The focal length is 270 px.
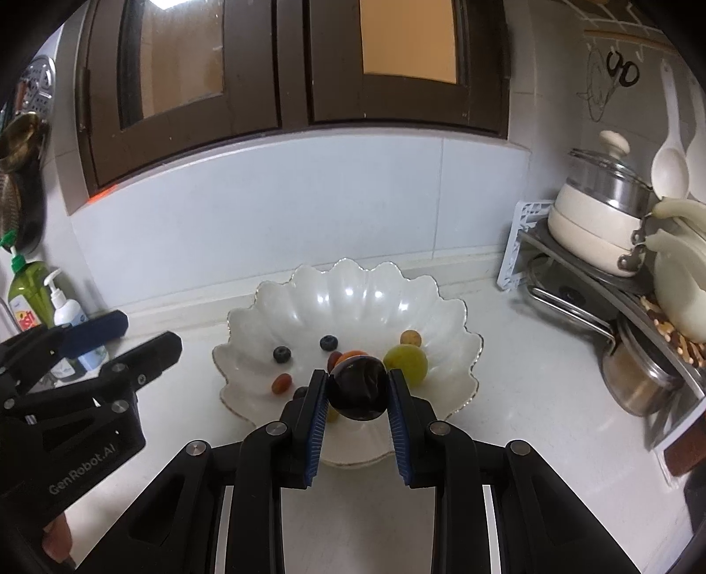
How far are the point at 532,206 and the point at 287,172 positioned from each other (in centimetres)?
35.5

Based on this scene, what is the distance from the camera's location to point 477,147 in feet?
1.083

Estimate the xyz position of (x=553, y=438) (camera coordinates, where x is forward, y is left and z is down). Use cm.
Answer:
(22.1, -22.3, 15.4)

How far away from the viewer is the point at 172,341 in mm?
120

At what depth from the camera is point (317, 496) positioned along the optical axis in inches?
7.99

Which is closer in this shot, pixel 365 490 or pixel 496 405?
pixel 365 490

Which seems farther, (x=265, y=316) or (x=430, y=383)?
(x=265, y=316)

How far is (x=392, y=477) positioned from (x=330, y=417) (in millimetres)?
87

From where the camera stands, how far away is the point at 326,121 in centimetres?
32.9

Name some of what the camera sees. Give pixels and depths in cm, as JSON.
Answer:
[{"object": "dark plum", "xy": [358, 389], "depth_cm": 10.9}, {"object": "scalloped white bowl", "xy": [454, 318], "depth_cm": 30.5}]

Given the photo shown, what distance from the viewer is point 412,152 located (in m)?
0.323

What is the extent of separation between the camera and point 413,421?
0.080m

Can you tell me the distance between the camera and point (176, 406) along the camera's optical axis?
0.271m

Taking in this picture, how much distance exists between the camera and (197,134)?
289mm

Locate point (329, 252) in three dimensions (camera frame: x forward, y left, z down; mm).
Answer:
(390, 41, -74)

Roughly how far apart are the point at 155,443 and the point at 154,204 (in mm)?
307

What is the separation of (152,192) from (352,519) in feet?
1.444

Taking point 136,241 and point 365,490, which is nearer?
point 365,490
